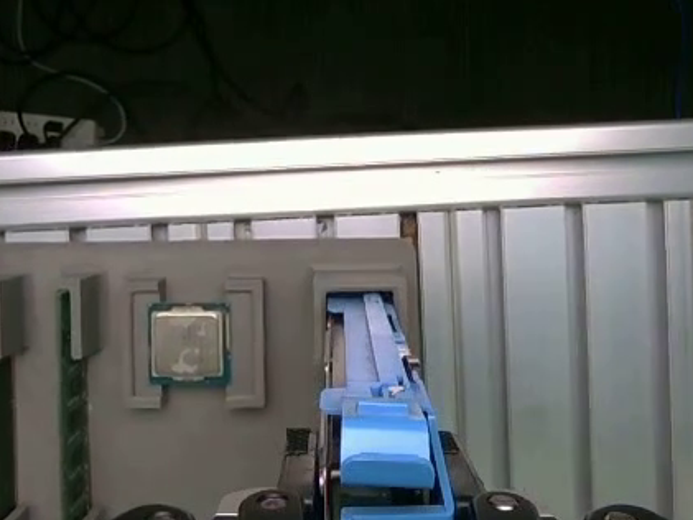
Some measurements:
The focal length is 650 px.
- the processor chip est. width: 3.6 cm
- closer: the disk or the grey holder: the disk
